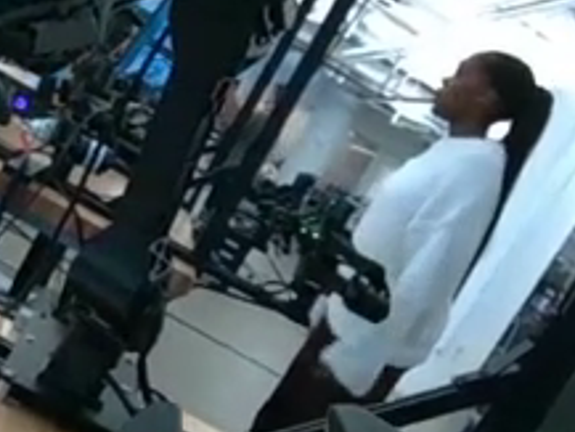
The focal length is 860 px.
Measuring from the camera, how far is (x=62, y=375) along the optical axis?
74.8 cm

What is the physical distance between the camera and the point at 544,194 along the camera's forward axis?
4.47m

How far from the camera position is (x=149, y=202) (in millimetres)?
700

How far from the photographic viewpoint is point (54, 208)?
5.807 feet

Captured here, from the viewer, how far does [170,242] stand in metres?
0.74

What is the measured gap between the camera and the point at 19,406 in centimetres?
72.1

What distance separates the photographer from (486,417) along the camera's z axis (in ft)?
2.60

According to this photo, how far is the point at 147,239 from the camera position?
0.73 metres

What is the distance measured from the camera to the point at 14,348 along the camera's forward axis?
760mm
